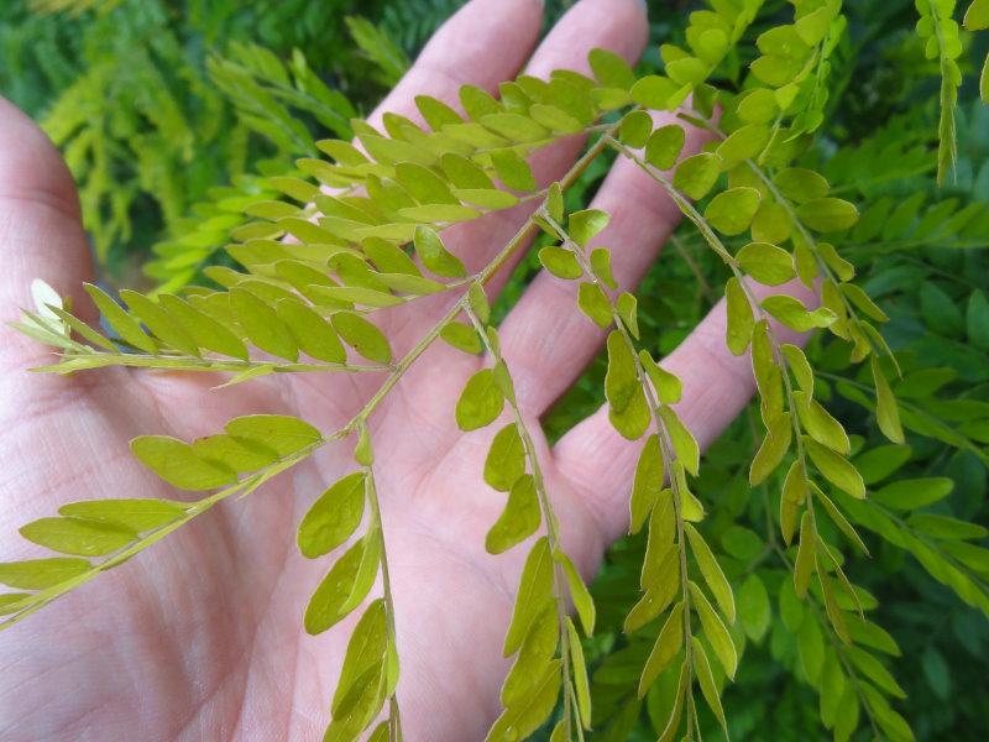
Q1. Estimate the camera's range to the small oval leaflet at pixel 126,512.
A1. approx. 25.2 centimeters

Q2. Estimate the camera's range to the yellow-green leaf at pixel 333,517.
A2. approx. 25.6 centimeters

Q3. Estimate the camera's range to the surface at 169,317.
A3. approx. 26.8 centimeters

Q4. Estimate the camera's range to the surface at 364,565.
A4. approx. 25.1 centimeters

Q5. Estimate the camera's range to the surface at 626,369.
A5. approx. 26.2 centimeters

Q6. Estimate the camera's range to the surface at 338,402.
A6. approx. 37.7 centimeters

